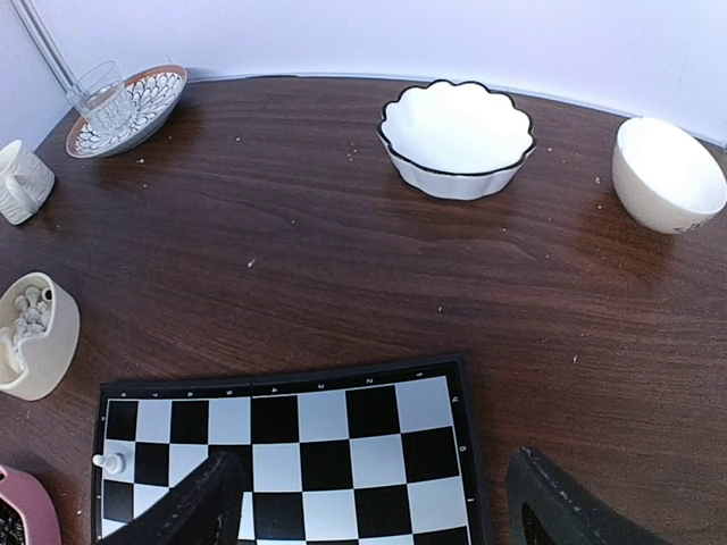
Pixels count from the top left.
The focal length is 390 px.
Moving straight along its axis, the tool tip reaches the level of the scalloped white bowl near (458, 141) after 31 cm.
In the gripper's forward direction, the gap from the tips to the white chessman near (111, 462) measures 8 cm.
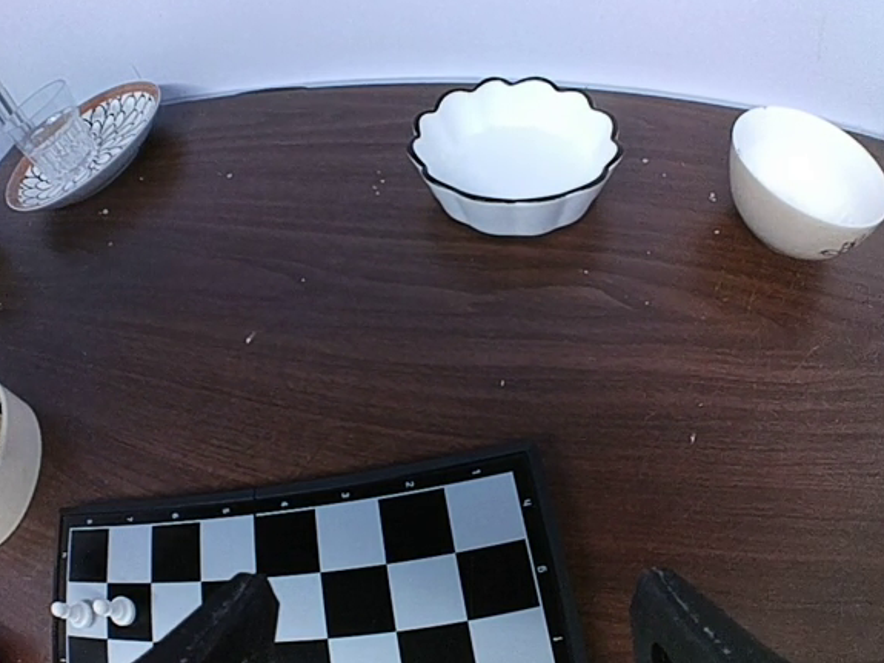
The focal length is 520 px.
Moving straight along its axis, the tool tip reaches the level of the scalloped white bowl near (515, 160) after 32 cm.
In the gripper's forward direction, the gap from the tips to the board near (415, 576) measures 9 cm.
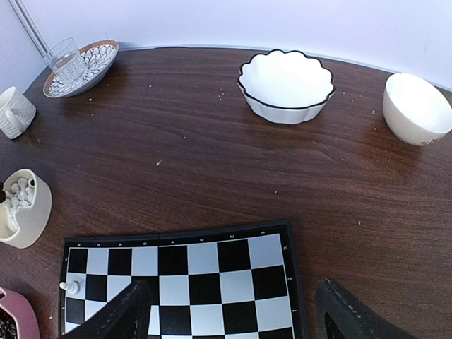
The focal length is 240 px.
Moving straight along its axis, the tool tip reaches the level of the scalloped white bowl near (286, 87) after 31 cm.
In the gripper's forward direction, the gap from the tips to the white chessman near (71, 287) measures 8 cm.
